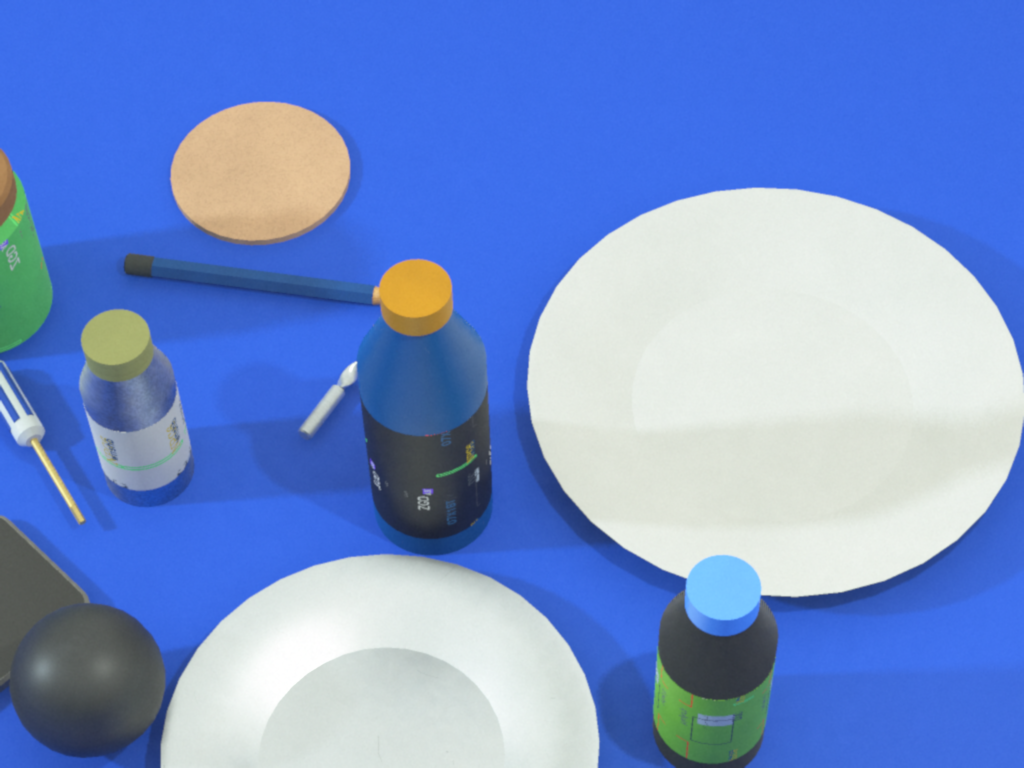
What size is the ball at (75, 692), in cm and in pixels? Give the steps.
Actual size ≈ 6.5 cm
Opposite edges: (32, 736), (142, 625)
Size in the image = √((142 − 32)² + (736 − 625)²) = 156 px
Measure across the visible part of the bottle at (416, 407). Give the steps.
Actual size ≈ 5.4 cm
Opposite edges: (362, 414), (488, 400)
Size in the image = √((488 − 362)² + (414 − 400)²) = 127 px
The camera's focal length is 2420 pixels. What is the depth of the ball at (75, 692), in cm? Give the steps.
Depth = focal length × actual size ÷ size in the image = 2420 × 6.5 ÷ 156 = 100.8 cm
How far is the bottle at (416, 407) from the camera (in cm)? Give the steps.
Depth = focal length × actual size ÷ size in the image = 2420 × 5.4 ÷ 127 = 102.9 cm
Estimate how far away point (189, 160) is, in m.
1.25
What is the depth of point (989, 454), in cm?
112.4
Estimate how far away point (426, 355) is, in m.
1.01
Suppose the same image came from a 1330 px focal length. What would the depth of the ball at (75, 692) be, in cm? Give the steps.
Depth = focal length × actual size ÷ size in the image = 1330 × 6.5 ÷ 156 = 55.4 cm
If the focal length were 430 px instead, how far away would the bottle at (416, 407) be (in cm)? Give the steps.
Depth = focal length × actual size ÷ size in the image = 430 × 5.4 ÷ 127 = 18.3 cm
